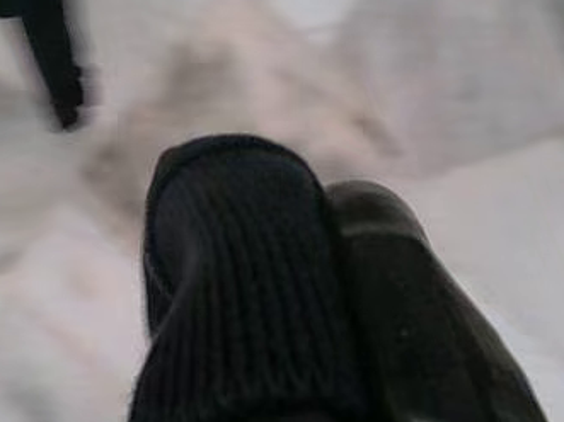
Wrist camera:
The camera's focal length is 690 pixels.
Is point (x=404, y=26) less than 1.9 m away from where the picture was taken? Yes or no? yes
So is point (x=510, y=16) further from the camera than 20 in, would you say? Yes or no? yes
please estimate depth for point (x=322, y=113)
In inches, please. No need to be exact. 33
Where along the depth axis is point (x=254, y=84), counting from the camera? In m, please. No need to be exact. 0.85
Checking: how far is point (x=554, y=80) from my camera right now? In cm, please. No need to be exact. 87
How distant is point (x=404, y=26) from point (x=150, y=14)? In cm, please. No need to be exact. 32
